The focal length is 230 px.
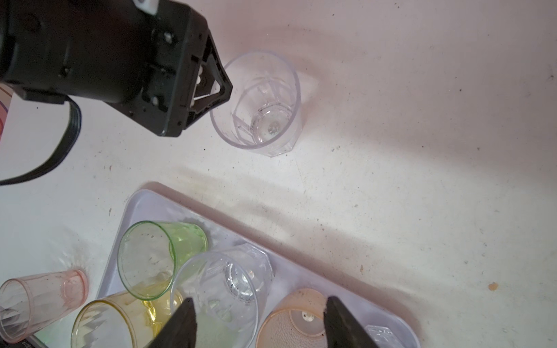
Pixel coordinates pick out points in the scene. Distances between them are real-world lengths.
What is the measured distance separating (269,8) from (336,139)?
192 millimetres

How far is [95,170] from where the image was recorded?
0.344m

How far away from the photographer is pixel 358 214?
0.260 metres

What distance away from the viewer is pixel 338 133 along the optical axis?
27.5 centimetres

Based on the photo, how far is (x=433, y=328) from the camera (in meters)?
0.234

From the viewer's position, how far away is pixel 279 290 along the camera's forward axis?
26.7 cm

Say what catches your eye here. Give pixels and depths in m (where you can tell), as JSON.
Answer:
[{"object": "tray", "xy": [141, 202], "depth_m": 0.321}, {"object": "pink glass", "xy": [39, 304]}]

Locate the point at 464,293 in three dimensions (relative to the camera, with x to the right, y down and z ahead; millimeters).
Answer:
(177, 107, 233)

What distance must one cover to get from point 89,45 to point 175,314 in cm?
12.6

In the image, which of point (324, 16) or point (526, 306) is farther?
point (324, 16)

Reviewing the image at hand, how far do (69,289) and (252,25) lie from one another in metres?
0.445

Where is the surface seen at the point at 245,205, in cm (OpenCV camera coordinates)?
(-4.4, 3.8, 28.8)

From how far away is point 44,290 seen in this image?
0.924 feet

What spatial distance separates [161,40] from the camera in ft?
0.434

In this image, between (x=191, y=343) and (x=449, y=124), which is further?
(x=449, y=124)

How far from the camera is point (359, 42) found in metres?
0.283

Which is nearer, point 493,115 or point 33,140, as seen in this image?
point 493,115

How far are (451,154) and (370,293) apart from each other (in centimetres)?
15.8
